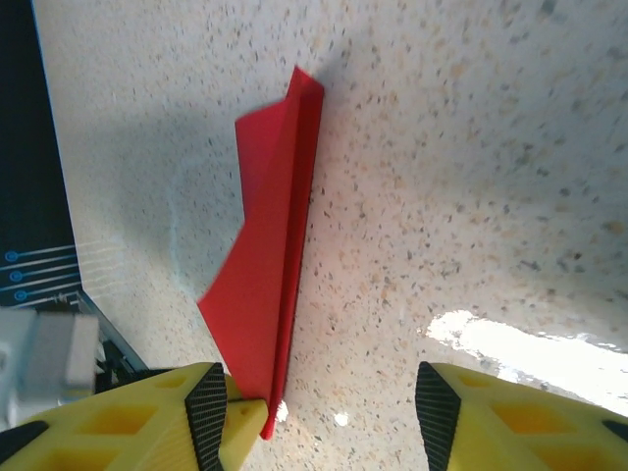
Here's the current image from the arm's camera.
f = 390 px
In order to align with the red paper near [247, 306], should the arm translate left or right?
left
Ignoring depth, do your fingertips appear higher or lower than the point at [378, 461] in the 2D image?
higher
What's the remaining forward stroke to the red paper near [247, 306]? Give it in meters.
0.080
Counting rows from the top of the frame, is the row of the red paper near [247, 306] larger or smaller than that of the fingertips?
smaller
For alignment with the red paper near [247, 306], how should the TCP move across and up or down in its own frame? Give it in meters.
left 0.034, down 0.036
